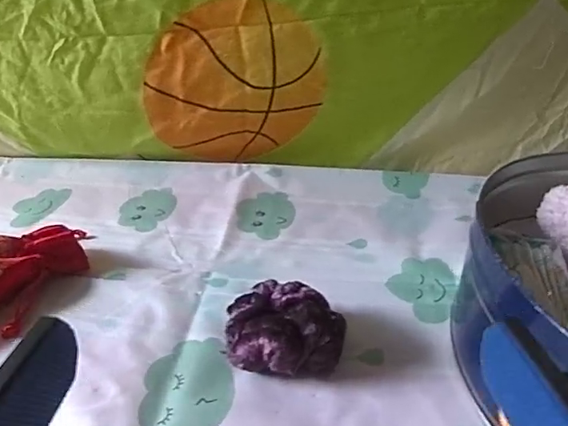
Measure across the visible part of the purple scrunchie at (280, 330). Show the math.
Physical span ≈ 5.4 cm
Opposite edges: (227, 323), (344, 333)
Apparent span = sqrt((344 - 227)^2 + (333 - 323)^2) = 117 px
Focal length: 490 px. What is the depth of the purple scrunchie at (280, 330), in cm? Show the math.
Distance from the camera = focal length * physical span / apparent span = 490 * 5.4 / 117 = 22.6 cm
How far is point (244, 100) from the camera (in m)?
0.387
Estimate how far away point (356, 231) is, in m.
0.342
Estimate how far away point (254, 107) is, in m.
0.391
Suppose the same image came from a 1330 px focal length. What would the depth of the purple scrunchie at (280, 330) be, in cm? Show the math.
Distance from the camera = focal length * physical span / apparent span = 1330 * 5.4 / 117 = 61.4 cm
